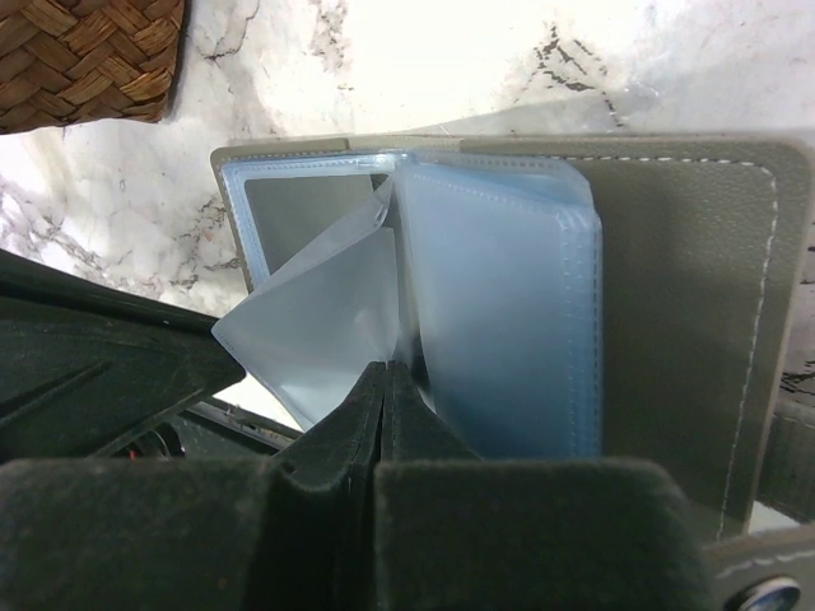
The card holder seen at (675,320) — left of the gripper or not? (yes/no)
no
